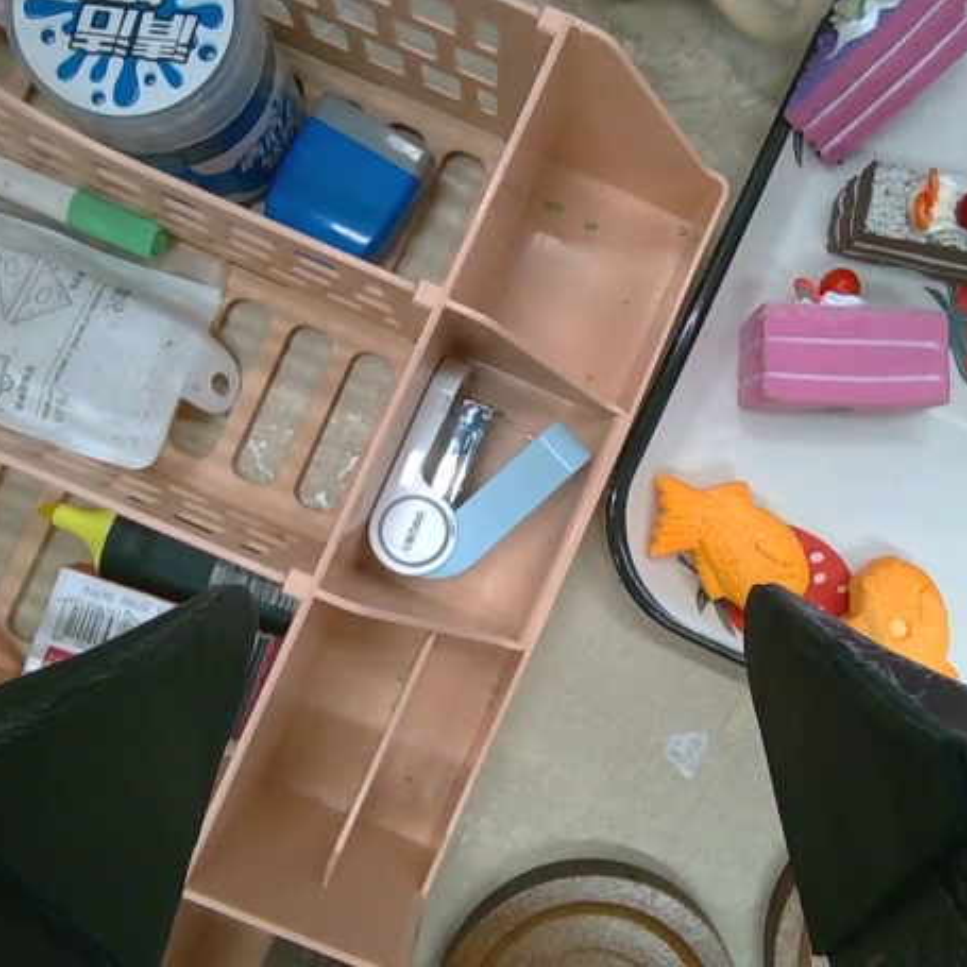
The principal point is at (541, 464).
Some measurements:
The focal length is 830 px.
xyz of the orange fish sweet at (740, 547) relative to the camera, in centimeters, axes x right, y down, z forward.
6.7, 2.8, 28.1
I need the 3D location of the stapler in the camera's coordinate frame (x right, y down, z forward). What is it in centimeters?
-3.3, 2.0, 24.2
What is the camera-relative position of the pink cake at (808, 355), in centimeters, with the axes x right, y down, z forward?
8.9, -3.6, 27.6
